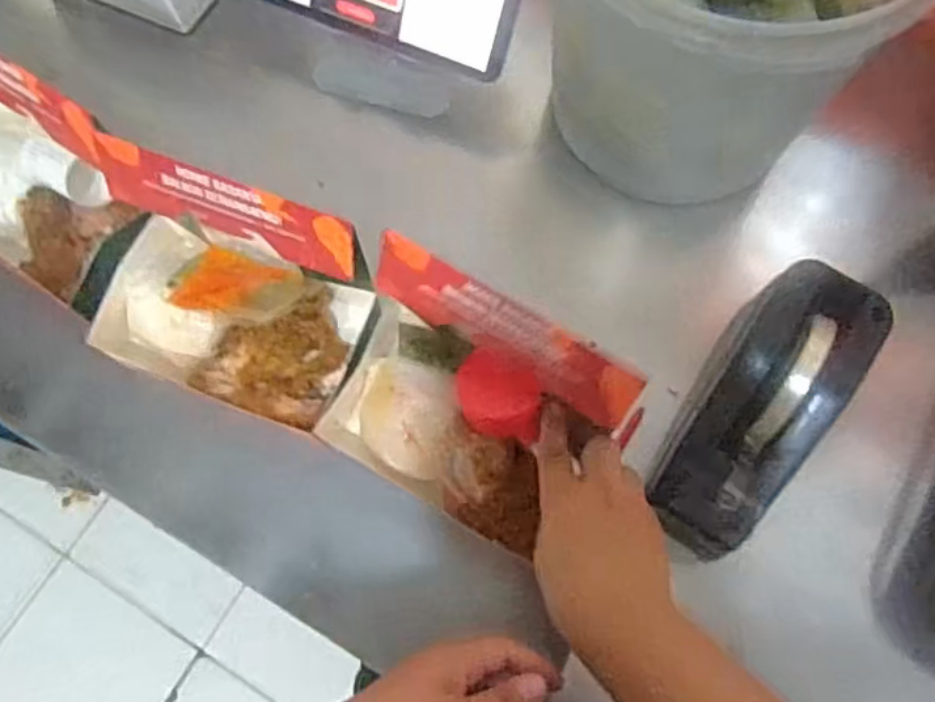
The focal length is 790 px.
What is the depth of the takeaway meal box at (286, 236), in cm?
54.4
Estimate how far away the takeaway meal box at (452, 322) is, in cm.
50.0
